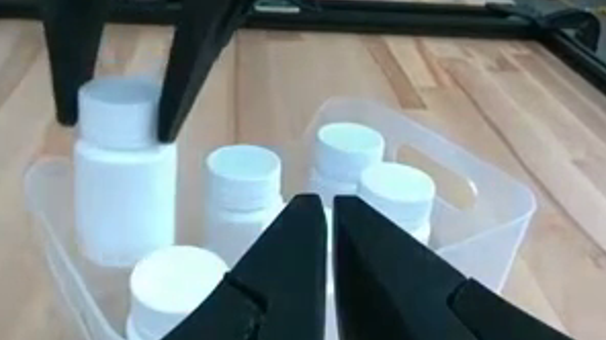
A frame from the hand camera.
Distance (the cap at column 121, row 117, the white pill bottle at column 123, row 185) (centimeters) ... 2.7
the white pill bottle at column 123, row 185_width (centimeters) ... 3.9
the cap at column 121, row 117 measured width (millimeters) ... 29
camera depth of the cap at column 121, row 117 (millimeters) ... 247
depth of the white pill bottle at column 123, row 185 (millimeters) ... 254
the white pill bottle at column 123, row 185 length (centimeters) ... 7.6
